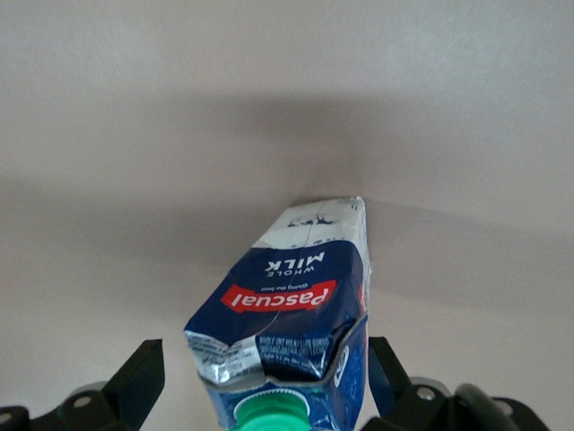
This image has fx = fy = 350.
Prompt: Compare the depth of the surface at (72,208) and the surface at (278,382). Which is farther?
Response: The surface at (72,208)

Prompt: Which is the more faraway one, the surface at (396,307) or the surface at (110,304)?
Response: The surface at (110,304)

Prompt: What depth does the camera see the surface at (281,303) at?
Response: About 6.1 inches

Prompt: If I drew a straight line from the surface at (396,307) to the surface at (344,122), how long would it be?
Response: About 7.2 inches

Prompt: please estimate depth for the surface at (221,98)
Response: About 11.9 inches

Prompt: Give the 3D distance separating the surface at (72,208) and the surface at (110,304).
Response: About 4.9 inches

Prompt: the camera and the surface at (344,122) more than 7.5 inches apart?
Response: Yes

